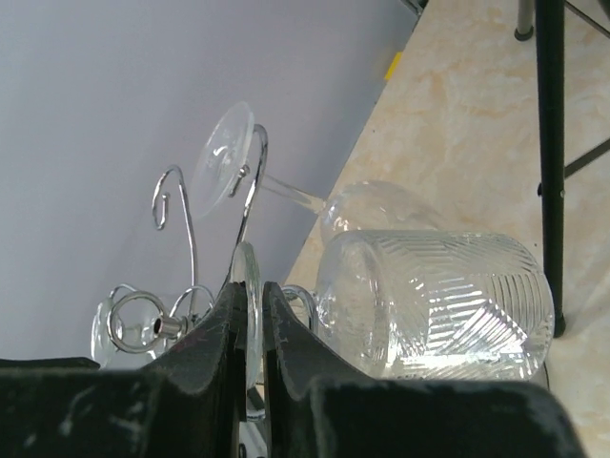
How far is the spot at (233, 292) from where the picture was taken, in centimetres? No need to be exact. about 12 centimetres
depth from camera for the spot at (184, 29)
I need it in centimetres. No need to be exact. about 54 centimetres
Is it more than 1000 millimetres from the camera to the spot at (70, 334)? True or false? false
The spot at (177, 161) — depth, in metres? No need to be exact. about 0.61 metres
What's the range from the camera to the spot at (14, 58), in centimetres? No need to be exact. about 45 centimetres
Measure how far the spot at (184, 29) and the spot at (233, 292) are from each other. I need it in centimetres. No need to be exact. about 52 centimetres
